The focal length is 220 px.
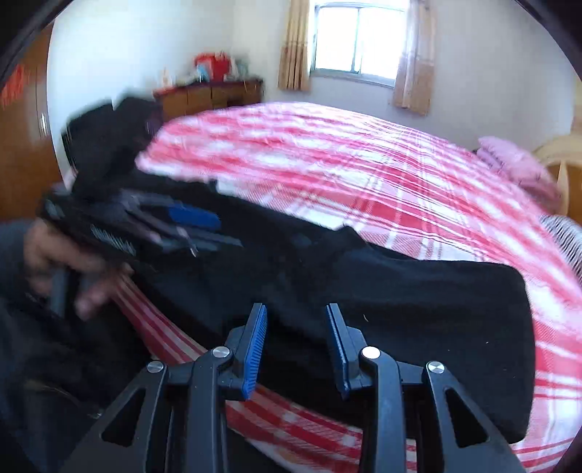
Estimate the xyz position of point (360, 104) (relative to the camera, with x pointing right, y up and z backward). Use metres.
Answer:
(0.699, 1.514, -1.879)

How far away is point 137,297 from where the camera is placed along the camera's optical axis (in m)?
0.161

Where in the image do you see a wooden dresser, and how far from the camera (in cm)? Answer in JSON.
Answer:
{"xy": [215, 95], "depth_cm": 173.7}

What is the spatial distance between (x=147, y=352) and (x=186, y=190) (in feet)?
0.719

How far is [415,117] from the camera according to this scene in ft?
5.420

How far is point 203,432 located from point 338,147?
571mm

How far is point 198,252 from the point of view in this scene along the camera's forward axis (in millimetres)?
128

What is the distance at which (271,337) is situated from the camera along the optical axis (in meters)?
0.129

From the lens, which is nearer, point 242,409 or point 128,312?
point 242,409

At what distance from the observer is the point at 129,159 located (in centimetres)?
10.9

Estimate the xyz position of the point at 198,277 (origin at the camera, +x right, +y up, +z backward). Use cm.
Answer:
(-7.9, -2.2, -17.4)

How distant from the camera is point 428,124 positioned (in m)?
1.622

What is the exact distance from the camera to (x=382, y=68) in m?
1.572

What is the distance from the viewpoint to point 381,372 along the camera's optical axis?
6.1 centimetres

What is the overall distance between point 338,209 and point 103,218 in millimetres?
247

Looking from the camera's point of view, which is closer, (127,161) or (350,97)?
(127,161)

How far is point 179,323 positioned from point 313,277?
0.355 ft

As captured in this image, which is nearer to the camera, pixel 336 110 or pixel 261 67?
pixel 336 110
